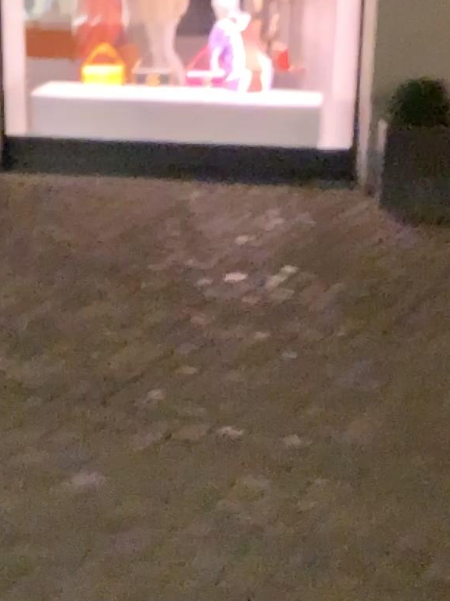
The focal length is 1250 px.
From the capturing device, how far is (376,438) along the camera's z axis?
389 centimetres

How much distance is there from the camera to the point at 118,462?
364cm

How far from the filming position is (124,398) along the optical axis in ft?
13.8

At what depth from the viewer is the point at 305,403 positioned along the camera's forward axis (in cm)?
420
